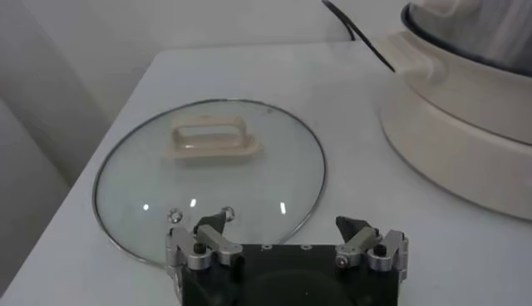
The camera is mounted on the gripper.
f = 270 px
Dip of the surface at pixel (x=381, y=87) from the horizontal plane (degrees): 0°
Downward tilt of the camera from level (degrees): 43°
